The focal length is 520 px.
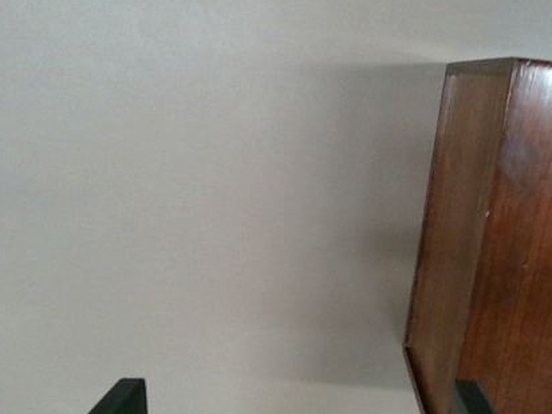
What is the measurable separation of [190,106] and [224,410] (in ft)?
1.267

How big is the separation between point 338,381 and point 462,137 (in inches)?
14.03

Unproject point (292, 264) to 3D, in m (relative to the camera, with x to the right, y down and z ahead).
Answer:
(0.021, 0.069, 0.622)

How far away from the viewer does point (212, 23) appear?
0.565m

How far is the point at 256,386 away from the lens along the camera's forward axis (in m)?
0.666

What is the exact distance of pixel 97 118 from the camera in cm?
60.1

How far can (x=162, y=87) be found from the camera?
58.6cm

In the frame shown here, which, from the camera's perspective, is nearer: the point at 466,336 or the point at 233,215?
the point at 466,336

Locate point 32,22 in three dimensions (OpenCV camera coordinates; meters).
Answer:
(-0.257, -0.197, 0.582)

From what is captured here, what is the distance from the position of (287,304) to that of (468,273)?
279mm

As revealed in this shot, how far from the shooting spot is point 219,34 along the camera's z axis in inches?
22.31

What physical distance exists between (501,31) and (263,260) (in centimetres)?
37.1

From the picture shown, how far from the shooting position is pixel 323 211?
60.2 cm

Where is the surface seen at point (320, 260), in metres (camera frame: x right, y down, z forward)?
(0.055, 0.064, 0.617)

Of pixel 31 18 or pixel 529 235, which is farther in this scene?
pixel 31 18

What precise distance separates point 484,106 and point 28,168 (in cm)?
49.9

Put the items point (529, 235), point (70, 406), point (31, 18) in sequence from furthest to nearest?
point (70, 406)
point (31, 18)
point (529, 235)

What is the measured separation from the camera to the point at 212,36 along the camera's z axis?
568 millimetres

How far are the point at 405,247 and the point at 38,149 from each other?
43.5cm

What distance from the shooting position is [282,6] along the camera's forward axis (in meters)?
0.553

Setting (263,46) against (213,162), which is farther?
(213,162)

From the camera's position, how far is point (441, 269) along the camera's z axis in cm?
49.0

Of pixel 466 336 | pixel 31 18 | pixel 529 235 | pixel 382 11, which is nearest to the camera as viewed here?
pixel 529 235
